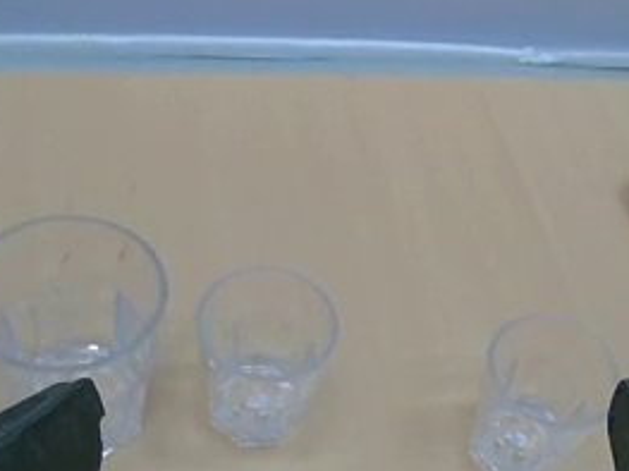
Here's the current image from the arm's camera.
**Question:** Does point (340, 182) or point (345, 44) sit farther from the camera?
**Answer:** Point (345, 44)

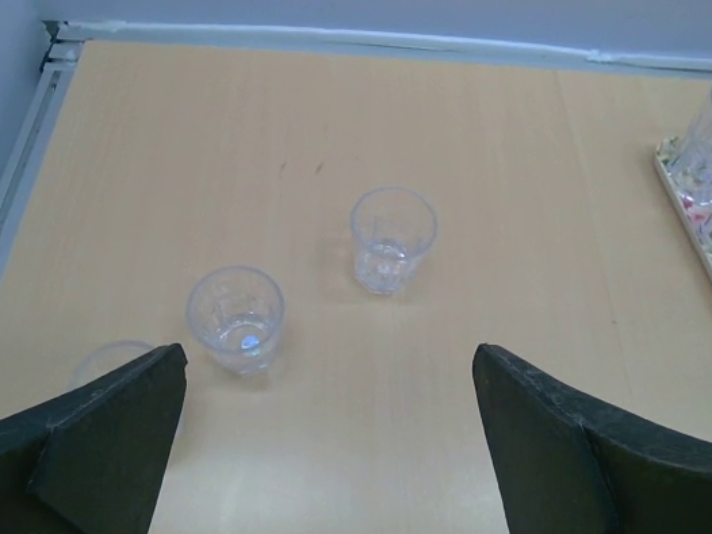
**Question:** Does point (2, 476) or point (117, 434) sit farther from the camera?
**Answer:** Point (117, 434)

